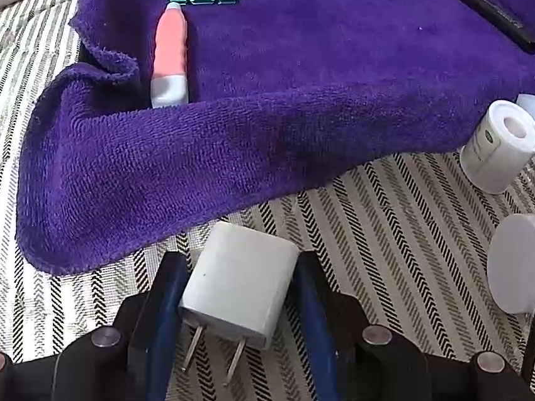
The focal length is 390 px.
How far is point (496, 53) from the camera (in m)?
0.209
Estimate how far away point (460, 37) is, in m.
0.217
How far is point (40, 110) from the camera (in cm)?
12.2
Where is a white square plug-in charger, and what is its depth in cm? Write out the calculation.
Location: (239, 285)
Opposite edges: (186, 288), (279, 317)
Apparent span = sqrt((279 - 186)^2 + (317 - 288)^2) = 97 px
Real span: about 2.6 cm
Depth = focal length * real span / apparent span = 390 * 2.6 / 97 = 10.5 cm
